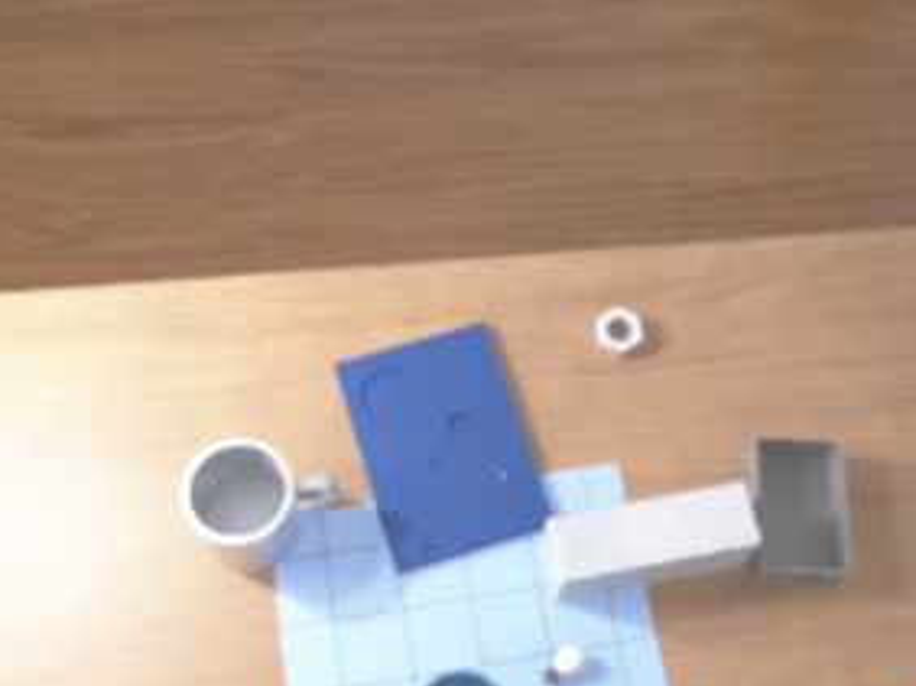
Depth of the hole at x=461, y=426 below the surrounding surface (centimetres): 0.5
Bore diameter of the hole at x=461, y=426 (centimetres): 2.5
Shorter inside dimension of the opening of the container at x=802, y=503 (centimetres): 7.3
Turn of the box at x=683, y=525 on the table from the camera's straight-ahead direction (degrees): 77
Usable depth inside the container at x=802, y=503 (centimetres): 4.1
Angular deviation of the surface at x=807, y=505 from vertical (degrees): 90
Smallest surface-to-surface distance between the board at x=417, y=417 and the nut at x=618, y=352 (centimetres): 9.2
